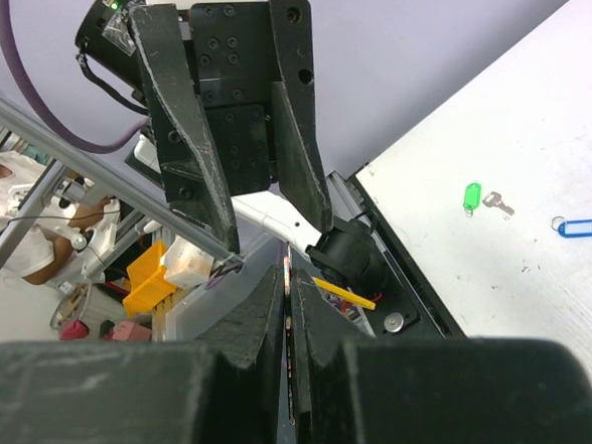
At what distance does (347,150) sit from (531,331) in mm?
482

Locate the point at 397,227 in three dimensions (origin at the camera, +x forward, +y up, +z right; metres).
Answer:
(0.665, -0.008, 0.169)

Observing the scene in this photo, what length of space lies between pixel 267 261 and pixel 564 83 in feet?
1.963

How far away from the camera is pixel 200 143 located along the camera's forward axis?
0.169m

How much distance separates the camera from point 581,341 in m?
0.421

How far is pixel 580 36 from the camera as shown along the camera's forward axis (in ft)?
2.061

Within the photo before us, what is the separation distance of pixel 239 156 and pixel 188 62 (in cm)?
5.4

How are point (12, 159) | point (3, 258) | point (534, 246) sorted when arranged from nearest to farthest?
point (534, 246)
point (3, 258)
point (12, 159)

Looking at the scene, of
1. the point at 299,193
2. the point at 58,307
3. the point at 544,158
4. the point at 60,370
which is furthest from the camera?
the point at 58,307

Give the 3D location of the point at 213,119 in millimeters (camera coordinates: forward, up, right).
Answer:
(212, 55, -44)

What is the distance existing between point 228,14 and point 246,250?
710mm

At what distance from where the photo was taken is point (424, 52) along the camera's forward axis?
0.725 meters

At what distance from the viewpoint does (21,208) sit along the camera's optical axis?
30.86 inches

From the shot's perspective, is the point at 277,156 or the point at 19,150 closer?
the point at 277,156

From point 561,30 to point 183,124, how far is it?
0.745 meters

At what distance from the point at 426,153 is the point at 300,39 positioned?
0.562m

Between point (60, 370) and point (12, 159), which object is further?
point (12, 159)

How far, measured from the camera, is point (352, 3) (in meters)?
0.645

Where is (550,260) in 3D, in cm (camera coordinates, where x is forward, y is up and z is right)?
(48.4, -4.7, 31.3)

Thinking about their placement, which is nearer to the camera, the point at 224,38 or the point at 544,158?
the point at 224,38

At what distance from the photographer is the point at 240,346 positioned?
0.246 feet

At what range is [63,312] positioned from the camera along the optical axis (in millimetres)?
2520

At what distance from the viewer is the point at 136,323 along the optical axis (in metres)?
2.364
